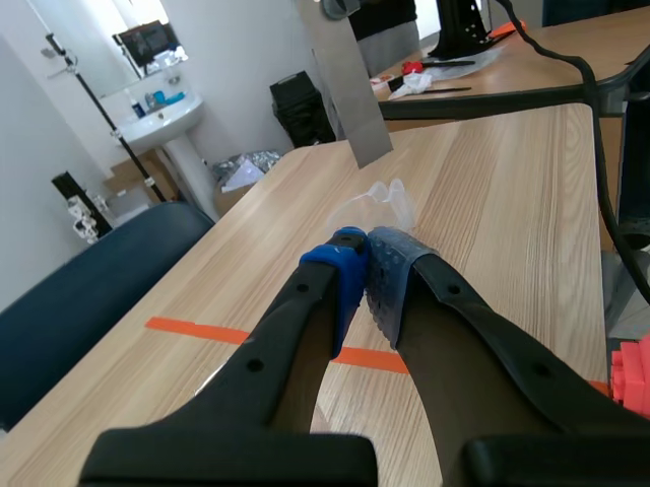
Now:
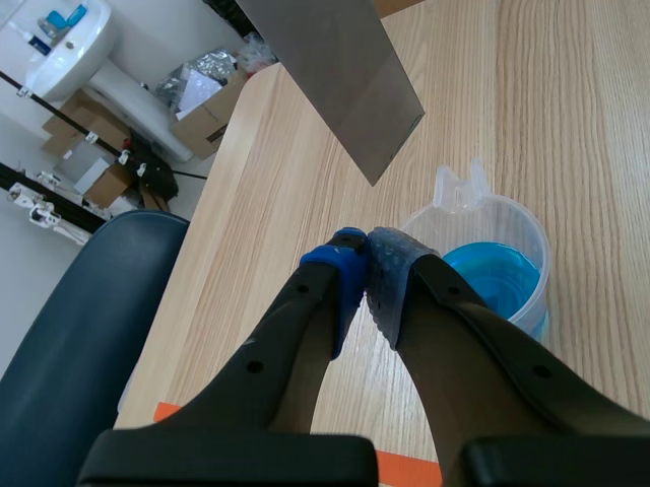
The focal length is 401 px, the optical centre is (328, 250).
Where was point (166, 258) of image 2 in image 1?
[190, 240]
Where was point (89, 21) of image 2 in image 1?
[183, 104]
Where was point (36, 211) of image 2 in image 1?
[81, 221]
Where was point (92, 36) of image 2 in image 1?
[181, 113]
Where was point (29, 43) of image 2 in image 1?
[132, 106]
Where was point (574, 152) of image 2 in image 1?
[465, 208]
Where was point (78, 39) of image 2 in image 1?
[169, 113]
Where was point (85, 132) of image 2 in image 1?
[147, 176]
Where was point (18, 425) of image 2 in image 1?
[41, 312]
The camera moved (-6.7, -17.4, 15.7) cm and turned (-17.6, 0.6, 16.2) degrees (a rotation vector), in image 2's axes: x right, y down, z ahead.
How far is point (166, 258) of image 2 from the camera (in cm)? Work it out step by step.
Same point in image 1: (190, 240)
Lens distortion: small
Without the rotation = (190, 240) rotated by (17.6, -0.6, -16.2) degrees = (164, 156)
Parallax in y = 156 - 258 = -102 px
Pixels from centre = 156 - 250 = -94 px
Depth = (focal length * move down - pixels from centre * move ahead) / parallax = (401 * (-17.4) - (-94) * 15.7) / (-102) = (-6977.4 - (-1475.8)) / (-102) = -5501.6 / (-102) = 53.9 cm
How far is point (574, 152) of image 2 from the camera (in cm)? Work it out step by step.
Same point in image 1: (465, 208)
Lens distortion: small
Without the rotation = (465, 208) rotated by (17.6, -0.6, -16.2) degrees = (437, 36)
Parallax in x = 437 - 574 = -137 px
Pixels from centre = 437 - 328 = 109 px
Depth = (focal length * move right - pixels from centre * move ahead) / parallax = (401 * (-6.7) - 109 * 15.7) / (-137) = (-2686.7 - 1711.3) / (-137) = -4398 / (-137) = 32.1 cm
